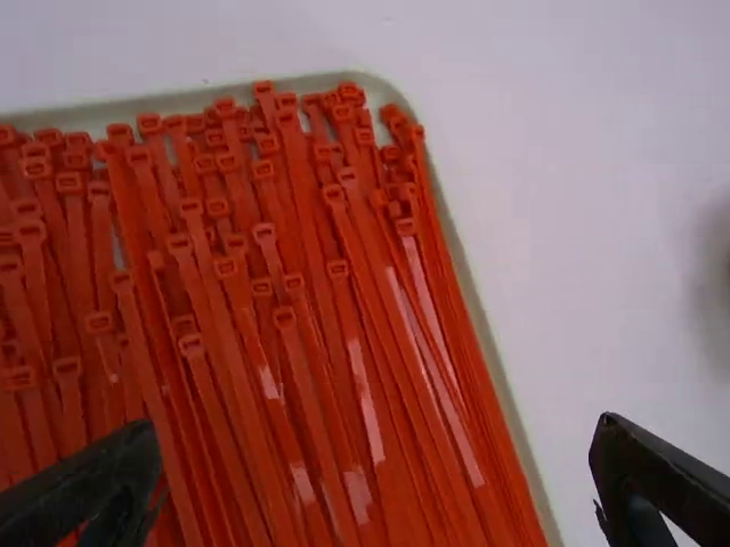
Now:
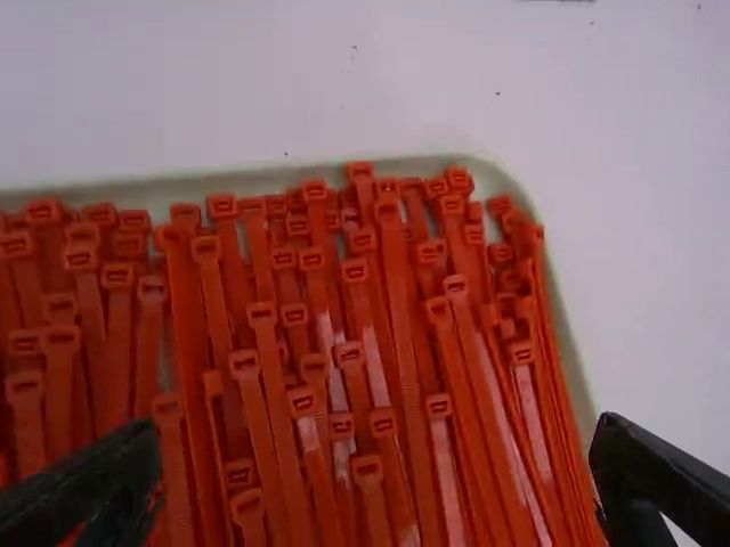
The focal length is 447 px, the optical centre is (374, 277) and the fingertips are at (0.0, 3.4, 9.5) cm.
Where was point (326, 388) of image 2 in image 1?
[246, 259]
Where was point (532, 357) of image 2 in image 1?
[414, 229]
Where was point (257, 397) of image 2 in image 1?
[192, 269]
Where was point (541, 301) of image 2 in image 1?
[422, 187]
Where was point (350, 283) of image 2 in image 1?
[260, 178]
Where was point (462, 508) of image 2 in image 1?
[363, 347]
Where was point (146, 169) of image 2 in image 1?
[82, 99]
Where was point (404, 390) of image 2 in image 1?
[310, 261]
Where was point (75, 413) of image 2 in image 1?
[50, 286]
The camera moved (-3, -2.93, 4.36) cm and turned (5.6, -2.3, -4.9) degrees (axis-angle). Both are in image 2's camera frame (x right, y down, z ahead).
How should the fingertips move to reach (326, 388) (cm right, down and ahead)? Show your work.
Same point in image 1: (246, 259)
Lens distortion: small
With the camera's turn undone = (246, 259) rotated by (-5.6, 2.3, 4.9) degrees = (265, 293)
Parallax in y = 293 − 388 = -95 px
Pixels from centre = 293 − 277 = 16 px
Depth = (focal length × move down − pixels from centre × move ahead) ÷ parallax = (447 × (-2.93) − 16 × 4.36) ÷ (-95) = (-1309.71 − 69.76) ÷ (-95) = -1379.47 ÷ (-95) = 14.5 cm
Right of the camera = (x − centre x) × depth ÷ focal length = (326 − 374) × 14.5 ÷ 447 = -1.6 cm
Down from the camera = (y − centre y) × depth ÷ focal length = (388 − 277) × 14.5 ÷ 447 = 3.6 cm
From the fingertips = (right, down, depth) − fingertips = (-1.6, 3.6, 14.5) − (0.0, 3.4, 9.5) = (-1.6, 0.2, 5.0) cm
Between the fingers? no
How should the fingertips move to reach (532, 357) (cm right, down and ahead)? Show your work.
Same point in image 1: (414, 229)
Lens distortion: small
With the camera's turn undone = (414, 229) rotated by (-5.6, 2.3, 4.9) degrees = (434, 277)
Parallax in x = 434 − 532 = -98 px
Pixels from centre = 434 − 374 = 60 px
Depth = (focal length × move right − pixels from centre × move ahead) ÷ parallax = (447 × (-3) − 60 × 4.36) ÷ (-98) = (-1341 − 261.6) ÷ (-98) = -1602.6 ÷ (-98) = 16.4 cm
Right of the camera = (x − centre x) × depth ÷ focal length = (532 − 374) × 16.4 ÷ 447 = 5.8 cm
Down from the camera = (y − centre y) × depth ÷ focal length = (357 − 277) × 16.4 ÷ 447 = 2.9 cm
From the fingertips = (right, down, depth) − fingertips = (5.8, 2.9, 16.4) − (0.0, 3.4, 9.5) = (5.8, -0.5, 6.9) cm
Between the fingers? no
